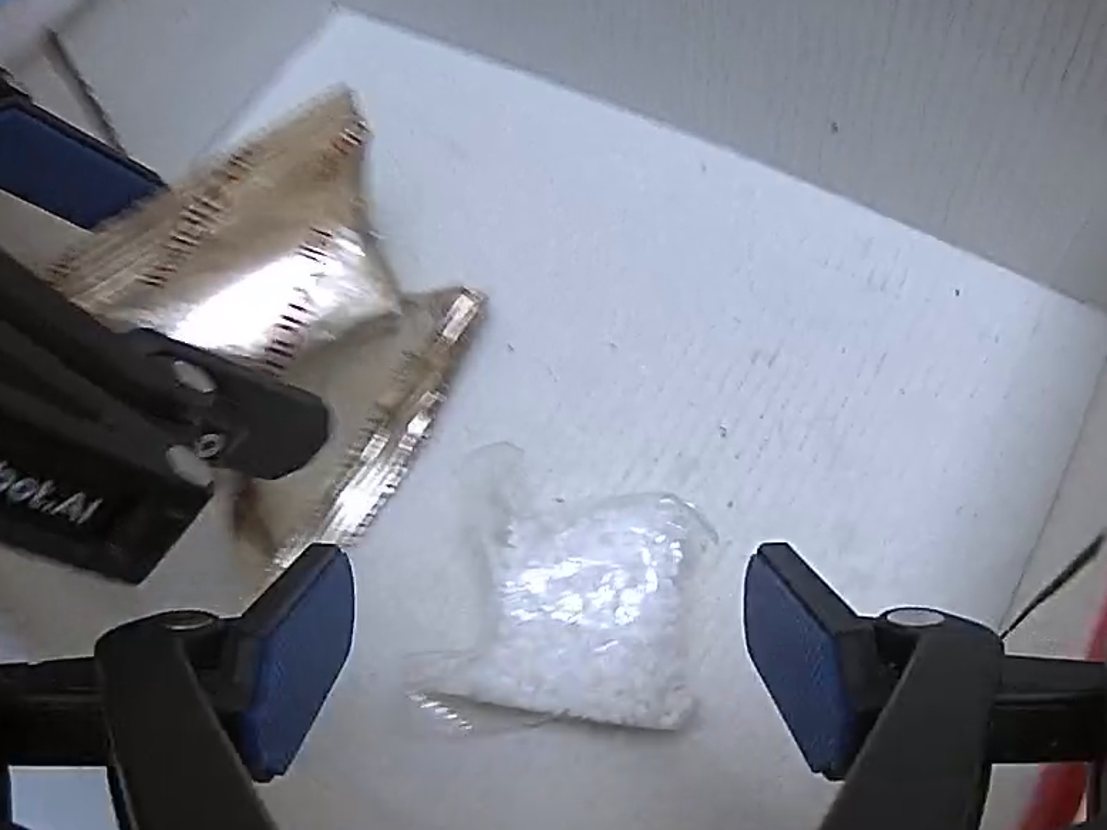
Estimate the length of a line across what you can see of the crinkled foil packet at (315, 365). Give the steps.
Actual size ≈ 9.1 cm
Endpoints: (191, 174), (395, 486)
Size in the image = √((395 − 191)² + (486 − 174)²) = 373 px
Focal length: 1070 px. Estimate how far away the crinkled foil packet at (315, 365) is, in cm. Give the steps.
Distance from the camera = focal length × actual size / size in the image = 1070 × 9.1 / 373 = 26.1 cm
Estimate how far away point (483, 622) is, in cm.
24.3
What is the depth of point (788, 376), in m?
0.27
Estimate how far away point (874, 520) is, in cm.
24.5
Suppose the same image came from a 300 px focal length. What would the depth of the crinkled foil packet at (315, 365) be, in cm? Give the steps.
Distance from the camera = focal length × actual size / size in the image = 300 × 9.1 / 373 = 7.3 cm
